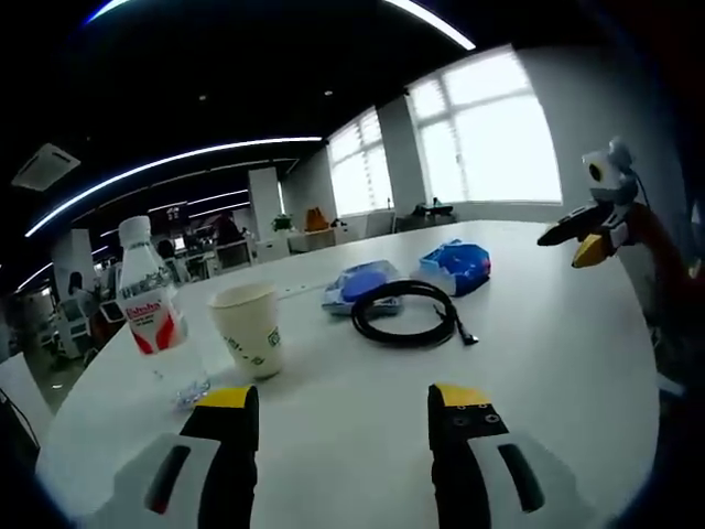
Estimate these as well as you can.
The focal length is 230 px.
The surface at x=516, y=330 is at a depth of 20 cm.
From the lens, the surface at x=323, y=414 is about 15 cm away.
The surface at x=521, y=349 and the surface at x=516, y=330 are 4 cm apart.
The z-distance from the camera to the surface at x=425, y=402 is 15 cm.
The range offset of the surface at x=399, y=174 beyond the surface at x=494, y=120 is 131 cm.
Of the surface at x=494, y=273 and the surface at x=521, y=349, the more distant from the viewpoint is the surface at x=494, y=273.
